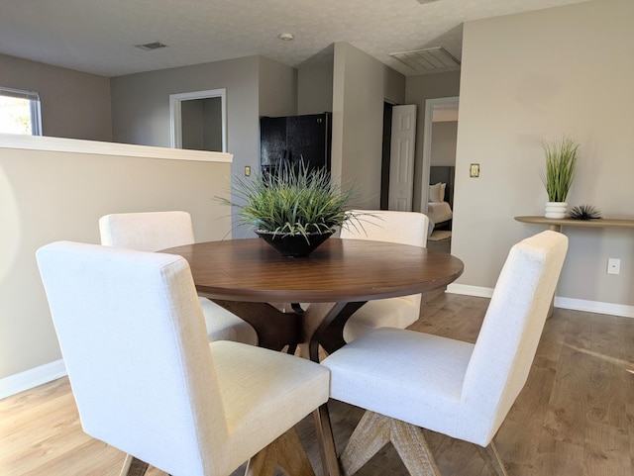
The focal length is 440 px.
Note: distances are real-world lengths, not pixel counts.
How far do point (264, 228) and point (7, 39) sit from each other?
482 cm

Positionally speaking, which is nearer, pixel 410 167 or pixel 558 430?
pixel 558 430

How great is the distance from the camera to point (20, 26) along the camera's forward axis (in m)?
4.23

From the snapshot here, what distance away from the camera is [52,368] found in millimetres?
2182

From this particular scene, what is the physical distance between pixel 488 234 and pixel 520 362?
297 centimetres

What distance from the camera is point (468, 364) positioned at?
1179 millimetres

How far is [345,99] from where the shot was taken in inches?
176

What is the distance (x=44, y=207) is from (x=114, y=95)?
487cm

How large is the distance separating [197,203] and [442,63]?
11.5ft

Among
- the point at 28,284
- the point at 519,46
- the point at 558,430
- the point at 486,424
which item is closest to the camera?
the point at 486,424

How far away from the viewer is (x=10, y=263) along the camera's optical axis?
2021mm

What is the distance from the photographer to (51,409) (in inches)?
73.7

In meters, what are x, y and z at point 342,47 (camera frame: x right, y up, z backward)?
(0.25, 1.90, -4.38)

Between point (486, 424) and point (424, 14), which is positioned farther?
point (424, 14)

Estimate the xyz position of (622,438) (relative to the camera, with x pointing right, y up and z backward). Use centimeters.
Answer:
(119, -78, -172)

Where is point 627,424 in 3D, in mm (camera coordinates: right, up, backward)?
(1287, -772, -1827)

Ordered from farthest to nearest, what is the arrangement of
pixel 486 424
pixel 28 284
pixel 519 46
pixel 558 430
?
pixel 519 46, pixel 28 284, pixel 558 430, pixel 486 424

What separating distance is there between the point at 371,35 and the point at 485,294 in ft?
8.58

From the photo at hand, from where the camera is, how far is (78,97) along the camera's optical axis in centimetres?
602

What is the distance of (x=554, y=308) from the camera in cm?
350

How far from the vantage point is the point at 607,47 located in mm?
3268

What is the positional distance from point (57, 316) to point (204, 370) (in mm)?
391

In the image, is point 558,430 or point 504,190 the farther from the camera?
point 504,190
